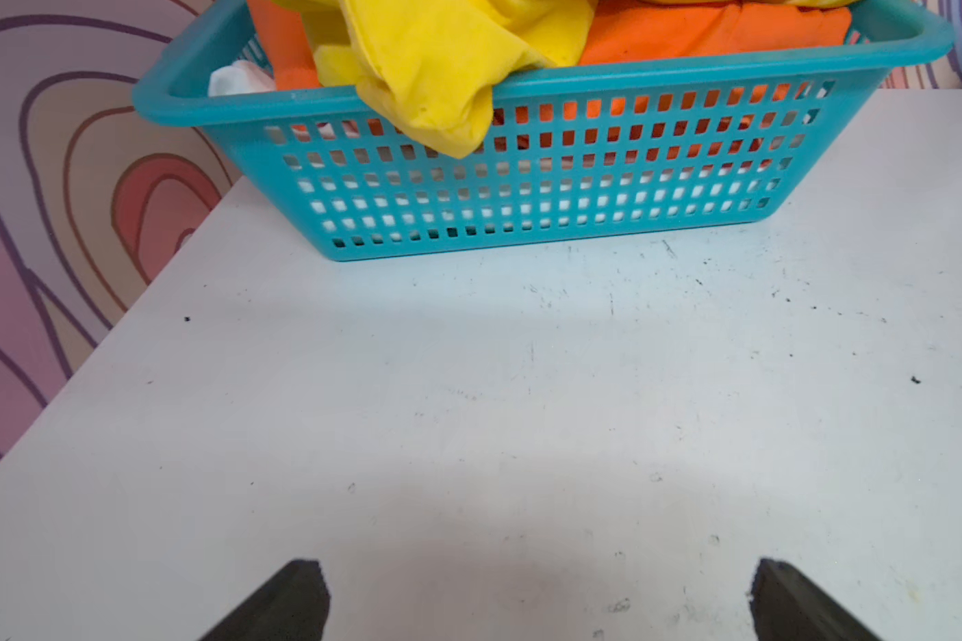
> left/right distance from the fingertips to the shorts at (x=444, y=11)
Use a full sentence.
Taken left-right from the claw, the shorts at (x=444, y=11) is located 2.7 cm left.
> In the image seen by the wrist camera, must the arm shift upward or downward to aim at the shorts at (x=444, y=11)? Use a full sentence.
In the camera picture, the vertical way to aim at the shorts at (x=444, y=11) is up.
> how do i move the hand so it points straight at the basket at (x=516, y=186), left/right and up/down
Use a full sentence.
The gripper is lined up with the basket at (x=516, y=186) once it moves 0.8 cm left and 4.2 cm up.
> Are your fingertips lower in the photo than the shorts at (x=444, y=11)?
Yes.
